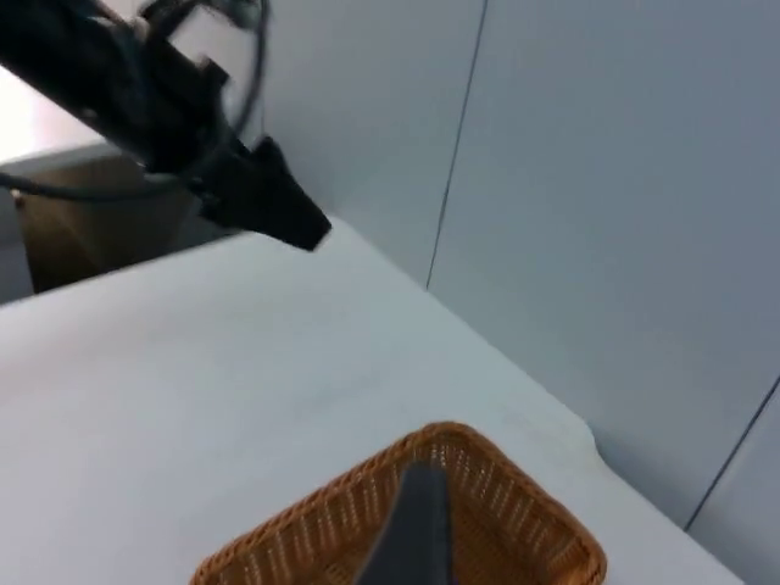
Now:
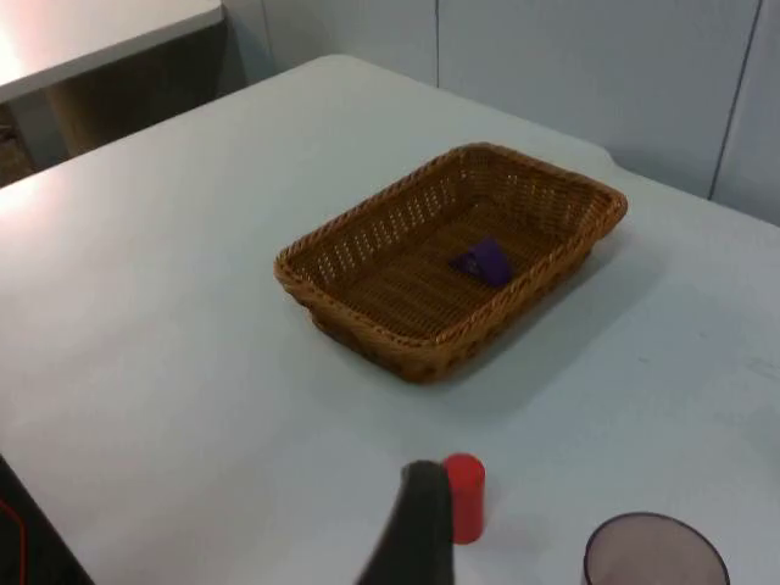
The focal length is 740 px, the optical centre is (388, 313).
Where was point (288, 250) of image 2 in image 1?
[211, 562]
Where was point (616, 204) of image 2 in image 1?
[594, 565]
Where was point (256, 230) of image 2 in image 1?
[188, 475]
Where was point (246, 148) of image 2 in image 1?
[204, 339]
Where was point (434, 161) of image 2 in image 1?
[404, 441]
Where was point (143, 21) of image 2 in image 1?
hidden
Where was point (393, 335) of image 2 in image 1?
out of view
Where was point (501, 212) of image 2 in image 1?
[467, 506]
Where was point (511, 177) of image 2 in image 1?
[484, 473]
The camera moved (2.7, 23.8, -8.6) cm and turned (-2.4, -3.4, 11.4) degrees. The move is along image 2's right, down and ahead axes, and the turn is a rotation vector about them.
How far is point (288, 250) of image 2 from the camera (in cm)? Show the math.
In image 1: (211, 562)
Lens distortion: small
Corrected for the turn = (211, 562) rotated by (2.4, 3.4, -11.4) degrees = (307, 551)
Shift in y = 551 - 250 = 301 px
Pixels from centre = 551 - 313 = 238 px
Depth = (focal length * move down - pixels from centre * move ahead) / shift = (740 * 23.8 - 238 * (-8.6)) / 301 = (17612 - (-2046.8)) / 301 = 19658.8 / 301 = 65.3 cm
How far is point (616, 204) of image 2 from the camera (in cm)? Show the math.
In image 1: (594, 565)
Lens distortion: small
Corrected for the turn = (594, 565) rotated by (2.4, 3.4, -11.4) degrees = (683, 486)
Shift in y = 486 - 204 = 282 px
Pixels from centre = 486 - 313 = 173 px
Depth = (focal length * move down - pixels from centre * move ahead) / shift = (740 * 23.8 - 173 * (-8.6)) / 282 = (17612 - (-1487.8)) / 282 = 19099.8 / 282 = 67.7 cm
